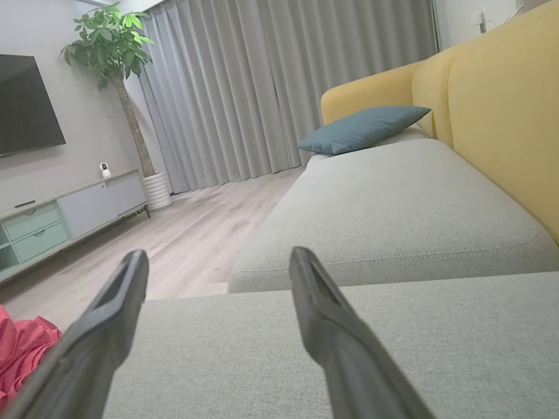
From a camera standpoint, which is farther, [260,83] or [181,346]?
[260,83]

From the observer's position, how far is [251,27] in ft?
12.070

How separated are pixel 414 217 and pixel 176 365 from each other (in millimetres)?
513

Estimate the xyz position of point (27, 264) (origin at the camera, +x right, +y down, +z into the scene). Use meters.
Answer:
(-1.602, 0.348, 1.978)

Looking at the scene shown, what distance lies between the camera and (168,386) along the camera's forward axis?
1.084 feet

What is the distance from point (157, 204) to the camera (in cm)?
358.0

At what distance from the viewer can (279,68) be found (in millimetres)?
3743

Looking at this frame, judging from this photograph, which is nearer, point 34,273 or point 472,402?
point 472,402

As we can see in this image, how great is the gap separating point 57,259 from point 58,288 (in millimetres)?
825

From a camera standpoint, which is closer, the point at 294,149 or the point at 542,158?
the point at 542,158

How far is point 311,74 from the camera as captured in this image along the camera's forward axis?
3.695 meters

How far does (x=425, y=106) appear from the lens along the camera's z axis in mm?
1918

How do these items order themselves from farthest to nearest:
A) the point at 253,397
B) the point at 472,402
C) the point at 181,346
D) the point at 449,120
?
the point at 449,120 > the point at 181,346 > the point at 253,397 > the point at 472,402

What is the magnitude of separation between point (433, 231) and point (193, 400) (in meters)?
0.494

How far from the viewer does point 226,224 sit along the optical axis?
7.849 ft

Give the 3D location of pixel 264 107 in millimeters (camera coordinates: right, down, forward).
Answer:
(-178, -1088, 3872)

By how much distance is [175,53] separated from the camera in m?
3.911

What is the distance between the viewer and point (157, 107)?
4138 millimetres

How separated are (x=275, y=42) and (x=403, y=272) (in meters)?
3.559

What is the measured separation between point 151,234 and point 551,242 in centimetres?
246.6

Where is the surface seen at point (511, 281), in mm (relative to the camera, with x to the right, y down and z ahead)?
(250, 80, 424)

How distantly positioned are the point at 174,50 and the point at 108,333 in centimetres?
439.3

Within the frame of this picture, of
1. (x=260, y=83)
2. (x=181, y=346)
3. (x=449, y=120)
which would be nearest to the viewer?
(x=181, y=346)
